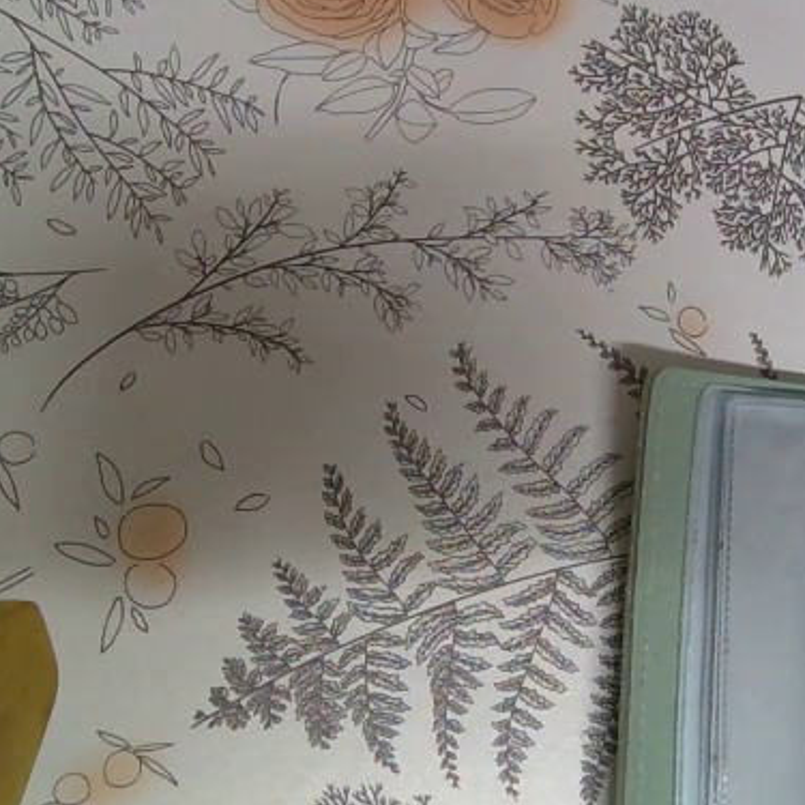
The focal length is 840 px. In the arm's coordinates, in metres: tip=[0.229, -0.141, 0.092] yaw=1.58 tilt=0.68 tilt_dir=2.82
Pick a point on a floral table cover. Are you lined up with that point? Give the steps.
Floral table cover: pixel (254, 187)
Going straight down, the gripper lands at: (364, 567)
Error right in the image ≈ -0.024 m
Error up in the image ≈ 0.079 m
Image right, in the arm's axes = (cos(yaw), sin(yaw)) = (cos(1.58), sin(1.58)) = (-0.009, 1.000)
Image up, in the arm's axes = (-sin(yaw), cos(yaw)) = (-1.000, -0.009)
Move = error right · image right + error up · image up = -0.024 · (-0.009, 1.000) + 0.079 · (-1.000, -0.009) = (-0.079, -0.025) m
New position = tip + move = (0.229, -0.141) + (-0.079, -0.025) = (0.150, -0.166) m
Length of the move = √((-0.079)² + (-0.025)²) = 0.083 m
Lined up (within 0.02 m)? 0.083 ≥ 0.02, so no
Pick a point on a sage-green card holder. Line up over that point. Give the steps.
Sage-green card holder: pixel (797, 503)
Going straight down, the gripper lands at: (364, 567)
Error right in the image ≈ 0.095 m
Error up in the image ≈ 0.011 m
Image right, in the arm's axes = (cos(yaw), sin(yaw)) = (cos(1.58), sin(1.58)) = (-0.009, 1.000)
Image up, in the arm's axes = (-sin(yaw), cos(yaw)) = (-1.000, -0.009)
Move = error right · image right + error up · image up = 0.095 · (-0.009, 1.000) + 0.011 · (-1.000, -0.009) = (-0.012, 0.095) m
New position = tip + move = (0.229, -0.141) + (-0.012, 0.095) = (0.217, -0.046) m
Length of the move = √((-0.012)² + 0.095²) = 0.096 m
Lined up to begin with (within 0.02 m)? 0.096 ≥ 0.02, so no
